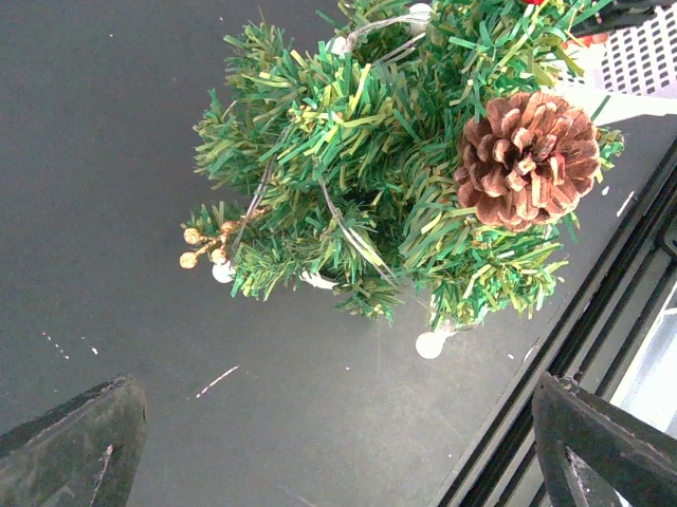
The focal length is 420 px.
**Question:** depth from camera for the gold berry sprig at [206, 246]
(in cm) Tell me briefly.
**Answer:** I'd estimate 22.3 centimetres.

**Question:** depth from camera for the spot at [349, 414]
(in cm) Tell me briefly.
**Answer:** I'd estimate 37.3 centimetres.

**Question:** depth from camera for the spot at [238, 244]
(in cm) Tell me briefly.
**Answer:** I'd estimate 23.2 centimetres.

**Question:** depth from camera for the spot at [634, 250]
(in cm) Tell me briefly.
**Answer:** I'd estimate 48.4 centimetres.

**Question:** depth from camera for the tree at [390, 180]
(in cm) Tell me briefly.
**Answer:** I'd estimate 21.0 centimetres.

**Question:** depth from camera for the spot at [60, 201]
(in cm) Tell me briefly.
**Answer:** I'd estimate 35.5 centimetres.

